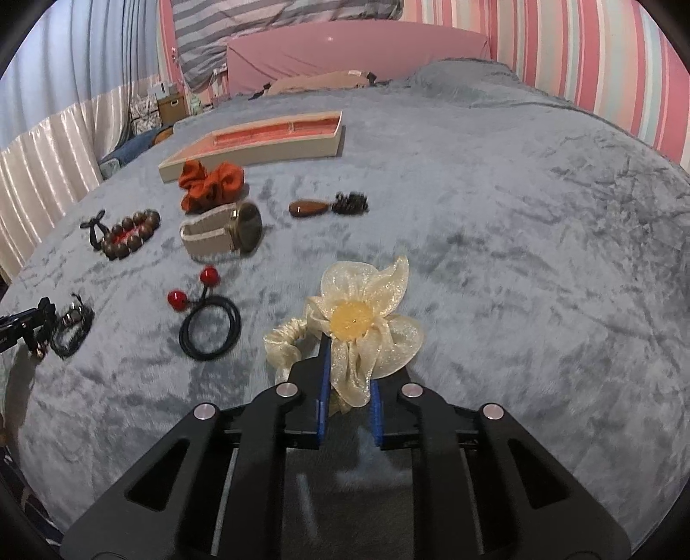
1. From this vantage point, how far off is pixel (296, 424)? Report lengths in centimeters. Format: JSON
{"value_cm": 6.5}
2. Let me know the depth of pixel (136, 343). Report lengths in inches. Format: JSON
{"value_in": 5.8}
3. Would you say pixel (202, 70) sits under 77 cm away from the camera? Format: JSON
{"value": false}
